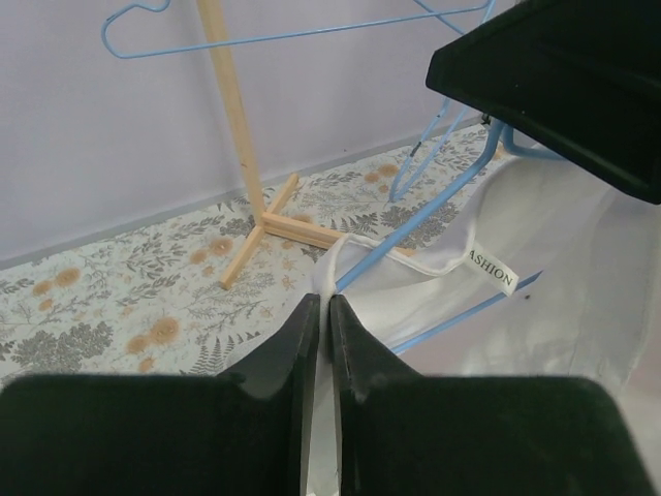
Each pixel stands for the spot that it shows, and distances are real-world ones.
Tell me the distance between the spot at (x=147, y=310) and the spot at (x=411, y=148).
distance from the spot at (x=147, y=310) to the spot at (x=411, y=148) is roughly 60.0 centimeters

Farther one, the spot at (x=423, y=176) or the spot at (x=356, y=344)?
Comparing how far the spot at (x=423, y=176) and the spot at (x=356, y=344) are from the camera, the farther is the spot at (x=423, y=176).

What's the depth to the spot at (x=219, y=253)?
The depth of the spot at (x=219, y=253) is 69.2 centimeters.

Distance of the spot at (x=59, y=70) from the lens?
The range from the camera to the spot at (x=59, y=70) is 54.0 centimeters.

Report the depth value at the spot at (x=411, y=148).
In camera coordinates, the spot at (x=411, y=148) has a depth of 85.4 centimeters.

